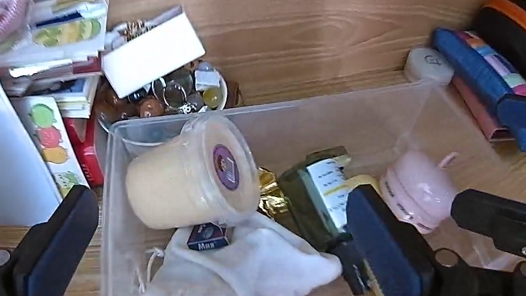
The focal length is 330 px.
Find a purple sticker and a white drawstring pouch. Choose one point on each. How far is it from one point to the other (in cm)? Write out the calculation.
Purple sticker: pixel (227, 168), depth ≈ 18.9 cm
White drawstring pouch: pixel (240, 284), depth ≈ 14.1 cm
Offset across the image ≈ 4.8 cm
Depth offset = 18.9 − 14.1 = 4.8 cm
Straight-line distance = √(offset across the image² + depth offset²) = √(4.8² + 4.8²) = 6.8 cm
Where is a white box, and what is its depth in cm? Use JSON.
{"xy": [153, 59], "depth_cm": 22.8}
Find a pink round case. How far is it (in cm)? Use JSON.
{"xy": [421, 189], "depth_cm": 18.4}
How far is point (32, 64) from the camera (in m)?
0.17
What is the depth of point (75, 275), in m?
0.20
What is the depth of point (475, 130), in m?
0.19
